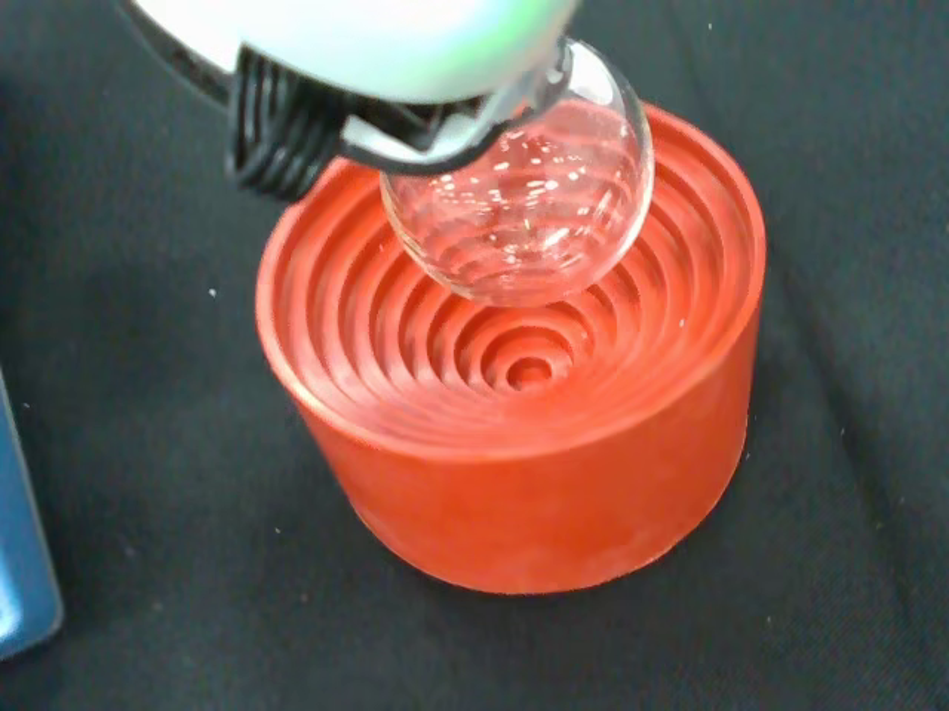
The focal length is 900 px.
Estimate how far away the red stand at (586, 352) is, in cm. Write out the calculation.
Real span ~ 8.0 cm
Opposite edges: (297, 405), (759, 321)
Span in the image = sqrt((759 - 297)**2 + (405 - 321)**2) = 470 px
Distance = focal length * real span / span in the image = 900 * 8.0 / 470 = 15.3 cm
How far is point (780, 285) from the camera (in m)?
0.21
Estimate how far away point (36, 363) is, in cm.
23.3
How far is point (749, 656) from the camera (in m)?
0.17
